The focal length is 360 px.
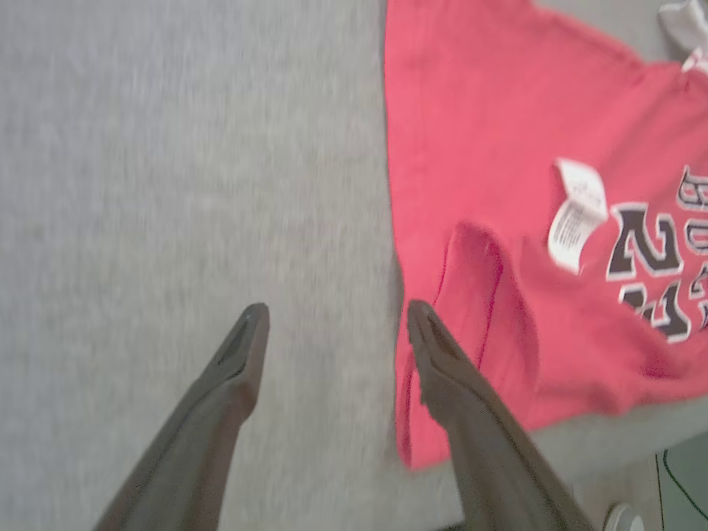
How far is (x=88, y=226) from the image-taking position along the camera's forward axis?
10.8cm

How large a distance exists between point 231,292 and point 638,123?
26.2cm

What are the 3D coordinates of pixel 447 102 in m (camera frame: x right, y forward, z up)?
(0.043, 0.171, 0.075)

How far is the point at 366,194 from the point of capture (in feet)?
0.49

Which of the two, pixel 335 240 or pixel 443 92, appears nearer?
pixel 335 240

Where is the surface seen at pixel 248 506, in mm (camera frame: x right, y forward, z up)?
(-39, 126, -89)

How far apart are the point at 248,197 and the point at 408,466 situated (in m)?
0.13

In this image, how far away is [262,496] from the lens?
0.13 meters

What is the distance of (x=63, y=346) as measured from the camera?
10.2 cm

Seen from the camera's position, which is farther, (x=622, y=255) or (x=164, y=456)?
(x=622, y=255)

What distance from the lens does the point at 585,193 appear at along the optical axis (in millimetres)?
183

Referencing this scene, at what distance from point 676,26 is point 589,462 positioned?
1.128 ft

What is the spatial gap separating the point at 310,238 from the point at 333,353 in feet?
0.15

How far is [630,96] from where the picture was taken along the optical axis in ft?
0.77

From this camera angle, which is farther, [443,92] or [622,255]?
[622,255]

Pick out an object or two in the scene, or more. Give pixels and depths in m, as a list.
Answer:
- grey worktop (85, 184): 0.108 m

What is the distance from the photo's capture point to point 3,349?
3.77 inches

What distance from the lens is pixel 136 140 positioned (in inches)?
4.56
